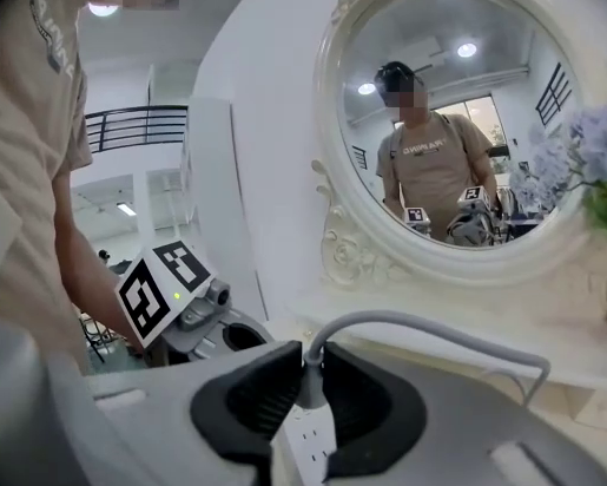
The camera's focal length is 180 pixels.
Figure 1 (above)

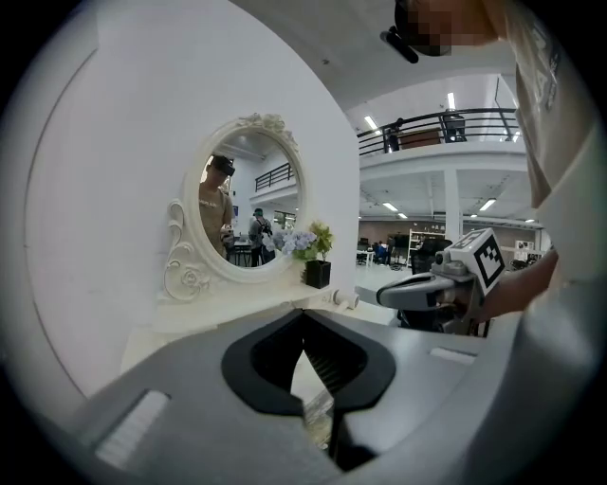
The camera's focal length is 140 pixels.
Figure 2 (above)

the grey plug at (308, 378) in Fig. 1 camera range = 9.5 cm
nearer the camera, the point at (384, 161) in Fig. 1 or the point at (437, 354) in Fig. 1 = The point at (437, 354) in Fig. 1
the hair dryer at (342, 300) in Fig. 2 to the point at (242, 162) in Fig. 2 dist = 76.0 cm
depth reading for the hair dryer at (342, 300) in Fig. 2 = 66.0 cm
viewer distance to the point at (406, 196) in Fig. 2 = 379.7 cm
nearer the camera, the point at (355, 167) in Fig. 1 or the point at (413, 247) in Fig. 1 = The point at (413, 247) in Fig. 1
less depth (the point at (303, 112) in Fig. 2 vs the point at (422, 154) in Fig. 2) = The point at (303, 112) in Fig. 2
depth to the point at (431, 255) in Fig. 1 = 25.1 cm
